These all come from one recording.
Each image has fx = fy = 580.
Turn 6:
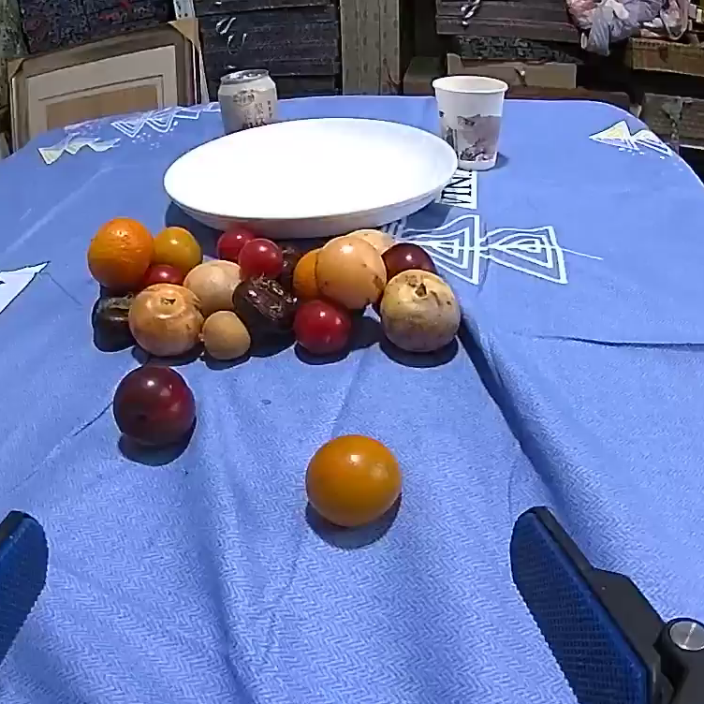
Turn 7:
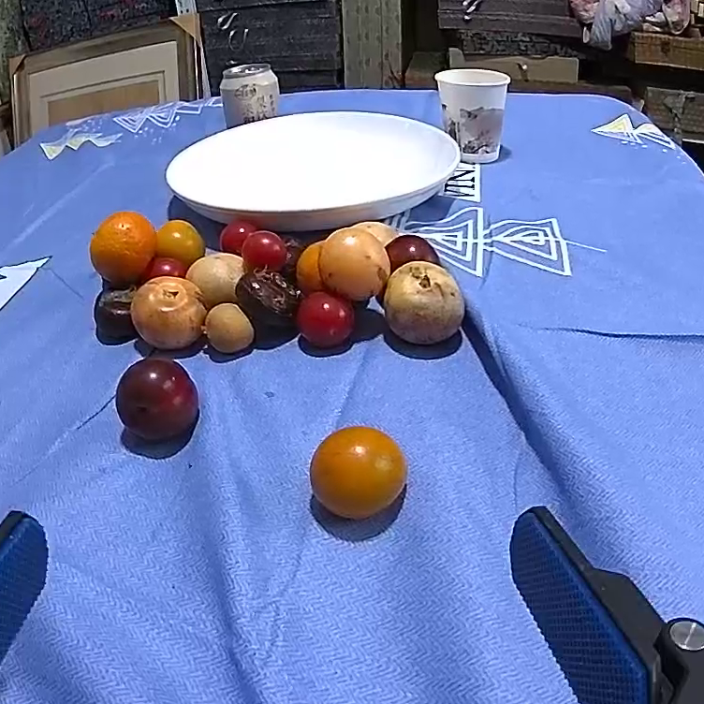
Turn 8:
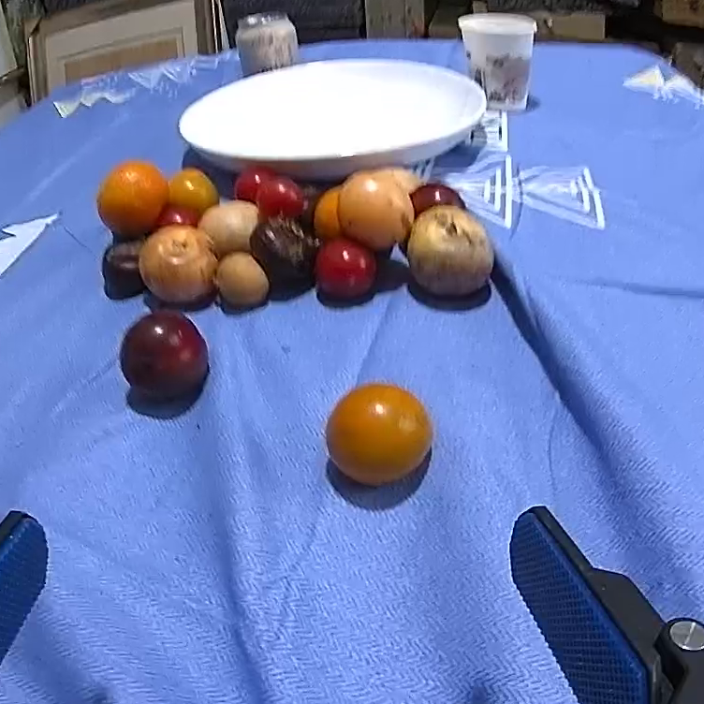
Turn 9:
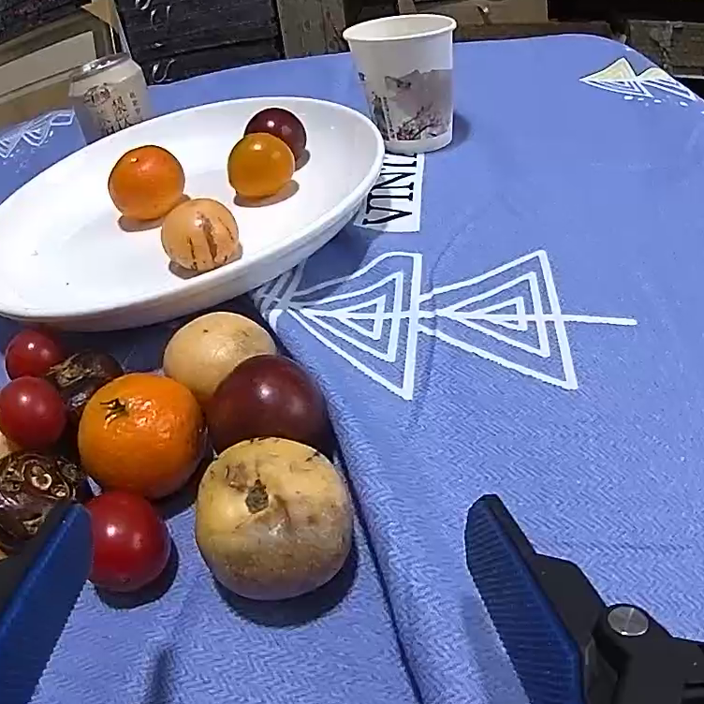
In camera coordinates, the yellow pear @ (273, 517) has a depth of 14.4 centimeters.
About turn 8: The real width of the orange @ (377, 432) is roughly 4.0 centimeters.
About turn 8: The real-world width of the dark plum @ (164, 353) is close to 4.0 centimeters.
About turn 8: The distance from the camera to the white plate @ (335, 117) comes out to 48.5 centimeters.
